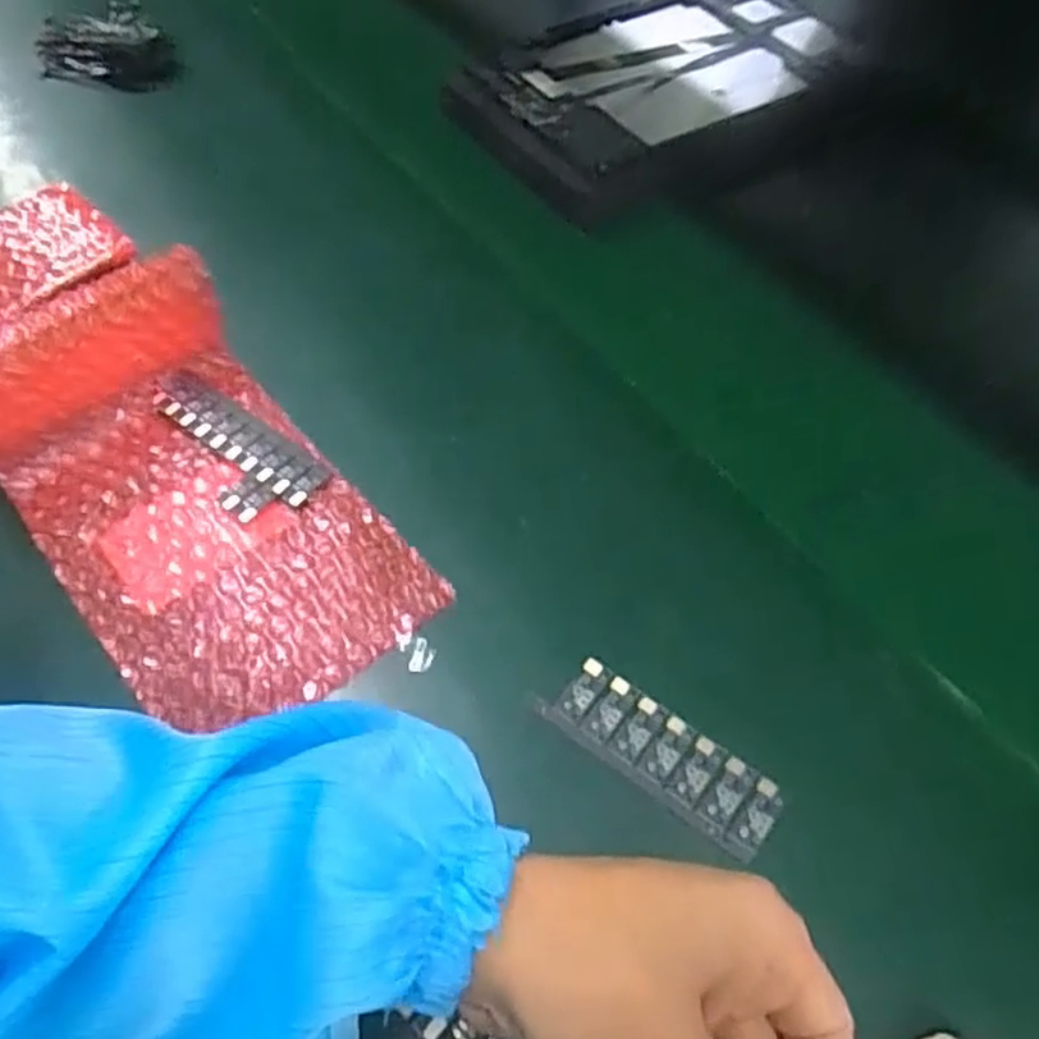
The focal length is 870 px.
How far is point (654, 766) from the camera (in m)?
0.305
